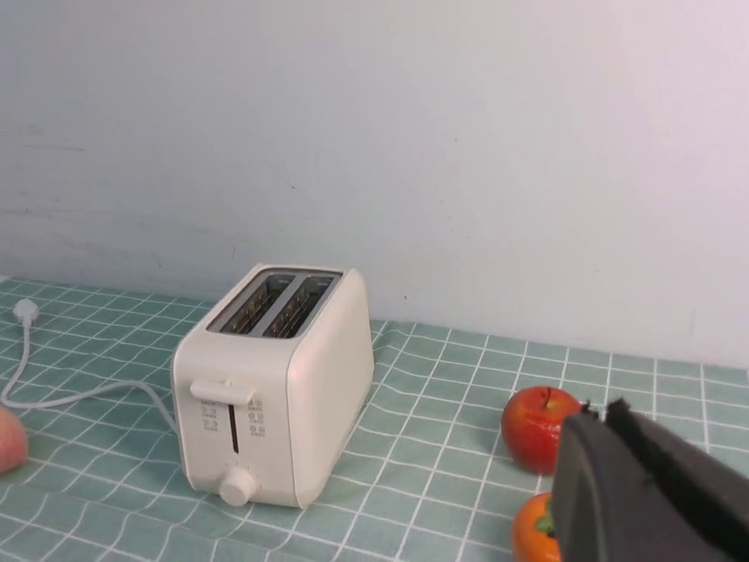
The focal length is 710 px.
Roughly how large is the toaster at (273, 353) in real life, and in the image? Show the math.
Actual span: about 24.6 cm
Edge pixels: (266, 502), (278, 265)
Span in the image = sqrt((278 - 266)^2 + (502 - 265)^2) = 237 px
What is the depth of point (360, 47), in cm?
84.3
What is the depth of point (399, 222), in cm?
92.8
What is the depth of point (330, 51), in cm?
86.1
